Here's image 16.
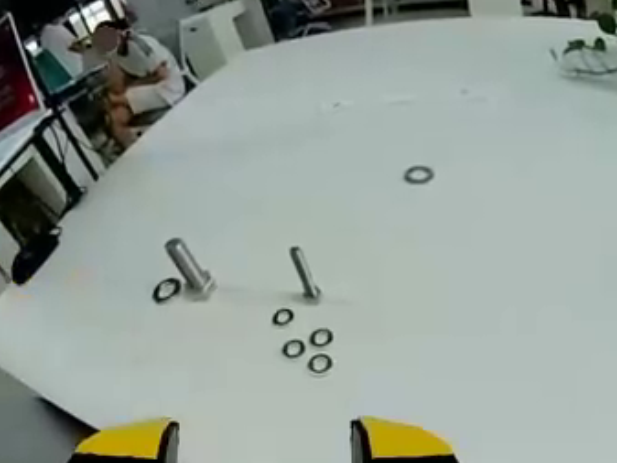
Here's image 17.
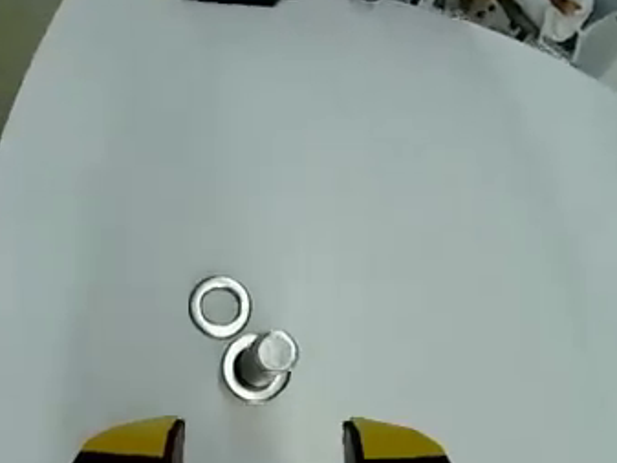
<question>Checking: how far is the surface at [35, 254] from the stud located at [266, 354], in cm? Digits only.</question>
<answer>16.7</answer>
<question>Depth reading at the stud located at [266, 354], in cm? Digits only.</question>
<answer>14.4</answer>
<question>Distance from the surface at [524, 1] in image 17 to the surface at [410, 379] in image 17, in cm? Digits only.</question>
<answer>222.6</answer>
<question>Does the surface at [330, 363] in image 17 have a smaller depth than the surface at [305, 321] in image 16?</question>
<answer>Yes</answer>
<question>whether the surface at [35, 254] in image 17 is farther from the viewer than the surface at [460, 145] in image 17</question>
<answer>No</answer>
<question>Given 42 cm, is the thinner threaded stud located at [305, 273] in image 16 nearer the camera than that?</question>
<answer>Yes</answer>
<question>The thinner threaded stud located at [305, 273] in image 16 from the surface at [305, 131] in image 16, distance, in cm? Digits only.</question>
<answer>35.2</answer>
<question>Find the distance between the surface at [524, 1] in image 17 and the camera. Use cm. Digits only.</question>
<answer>158.0</answer>
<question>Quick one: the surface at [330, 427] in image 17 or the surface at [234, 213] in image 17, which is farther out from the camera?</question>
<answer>surface at [234, 213] in image 17</answer>
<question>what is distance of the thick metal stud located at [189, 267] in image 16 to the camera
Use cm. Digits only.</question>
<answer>36.7</answer>
